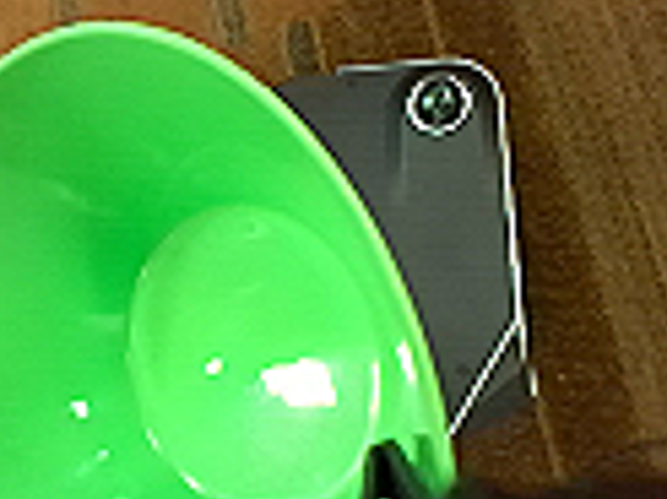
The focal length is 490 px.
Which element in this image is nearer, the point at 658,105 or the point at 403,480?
the point at 403,480

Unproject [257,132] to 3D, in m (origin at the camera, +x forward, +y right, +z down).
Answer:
(0.144, -0.022, -0.034)

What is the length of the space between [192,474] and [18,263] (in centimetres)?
9.8

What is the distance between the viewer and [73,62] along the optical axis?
0.487 feet

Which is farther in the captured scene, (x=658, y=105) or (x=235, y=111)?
(x=658, y=105)

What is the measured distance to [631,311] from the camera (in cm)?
63.4

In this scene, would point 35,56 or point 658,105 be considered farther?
point 658,105

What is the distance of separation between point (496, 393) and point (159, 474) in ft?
1.096

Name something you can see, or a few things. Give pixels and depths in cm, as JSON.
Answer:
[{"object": "bright green bowl", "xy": [154, 279], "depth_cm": 18.6}]

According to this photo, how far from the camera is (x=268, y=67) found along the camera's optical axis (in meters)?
0.806

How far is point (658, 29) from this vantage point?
660mm

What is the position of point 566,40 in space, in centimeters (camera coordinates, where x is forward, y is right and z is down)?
(68.7, 32.6, -29.3)

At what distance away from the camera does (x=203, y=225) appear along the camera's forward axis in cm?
18.0

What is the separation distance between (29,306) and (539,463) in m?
0.657

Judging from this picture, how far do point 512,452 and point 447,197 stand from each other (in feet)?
1.286

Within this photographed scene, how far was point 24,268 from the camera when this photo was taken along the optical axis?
176 mm

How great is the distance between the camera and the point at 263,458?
165 mm

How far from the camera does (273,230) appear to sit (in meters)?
0.170
